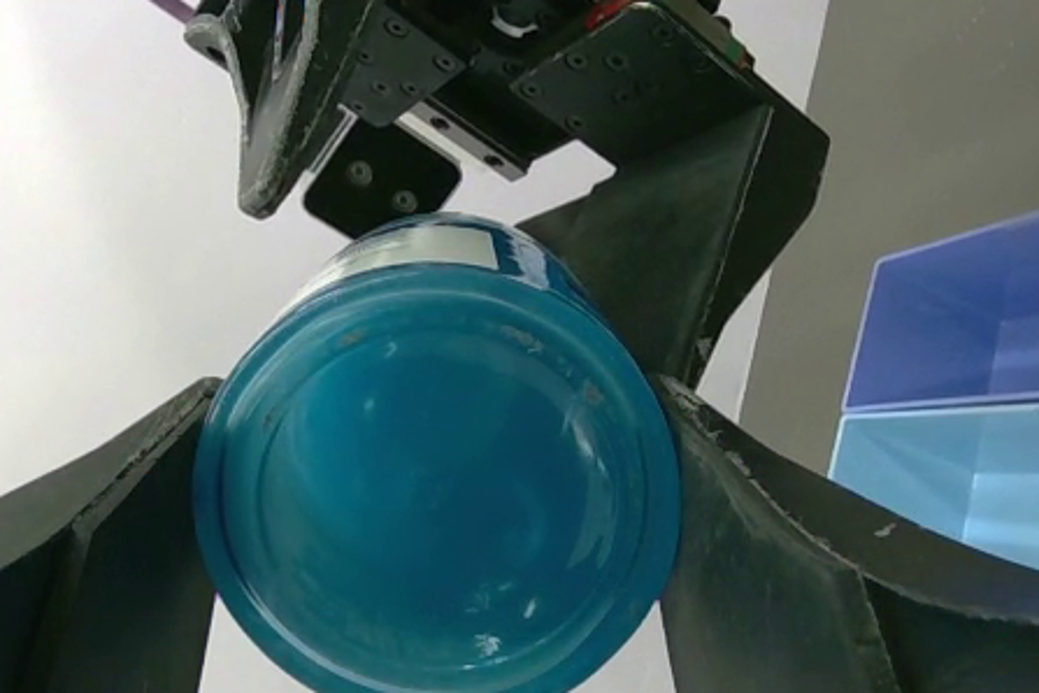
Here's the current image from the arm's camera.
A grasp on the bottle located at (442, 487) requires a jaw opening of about 6 cm.
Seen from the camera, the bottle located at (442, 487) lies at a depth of 12 cm.
